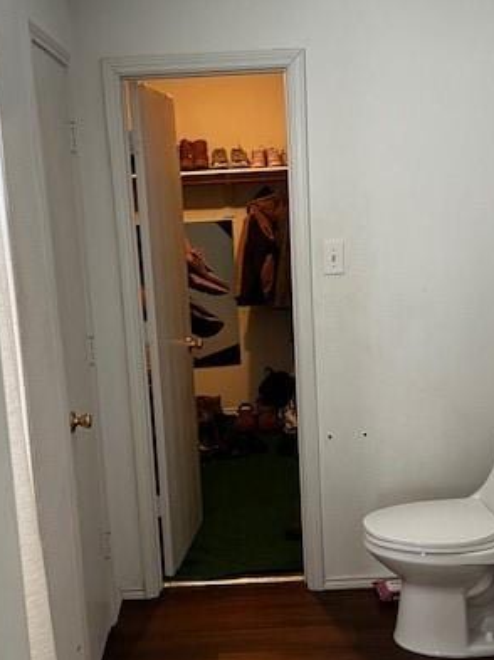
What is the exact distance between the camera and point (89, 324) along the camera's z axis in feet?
9.66

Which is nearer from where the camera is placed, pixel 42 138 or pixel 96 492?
pixel 42 138

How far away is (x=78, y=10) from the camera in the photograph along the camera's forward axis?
2875mm

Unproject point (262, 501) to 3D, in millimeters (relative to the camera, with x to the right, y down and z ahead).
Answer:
(85, 920, 4174)

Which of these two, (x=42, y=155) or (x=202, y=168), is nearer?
(x=42, y=155)

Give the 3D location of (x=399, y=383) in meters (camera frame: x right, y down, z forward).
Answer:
(0.60, 0.21, 3.10)

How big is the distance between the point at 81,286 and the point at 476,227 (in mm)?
1507

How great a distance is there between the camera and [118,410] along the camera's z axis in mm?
3094

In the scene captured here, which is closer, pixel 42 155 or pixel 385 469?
pixel 42 155

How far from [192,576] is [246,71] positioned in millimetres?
2092

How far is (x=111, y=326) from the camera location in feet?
9.98

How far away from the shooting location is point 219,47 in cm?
291

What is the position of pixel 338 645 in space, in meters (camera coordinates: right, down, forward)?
(0.33, 1.14, 2.80)

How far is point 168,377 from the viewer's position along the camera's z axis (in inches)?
132

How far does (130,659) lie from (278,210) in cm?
309

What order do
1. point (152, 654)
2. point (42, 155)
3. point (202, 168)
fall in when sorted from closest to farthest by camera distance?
point (42, 155) < point (152, 654) < point (202, 168)

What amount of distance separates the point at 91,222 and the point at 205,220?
7.39 ft

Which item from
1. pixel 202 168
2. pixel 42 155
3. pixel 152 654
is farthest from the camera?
pixel 202 168

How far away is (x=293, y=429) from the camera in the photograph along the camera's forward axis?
16.9 feet

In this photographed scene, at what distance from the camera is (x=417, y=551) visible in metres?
2.60

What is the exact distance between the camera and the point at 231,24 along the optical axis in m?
2.90

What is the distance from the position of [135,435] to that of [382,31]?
5.93 feet

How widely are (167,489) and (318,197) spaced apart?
53.0 inches
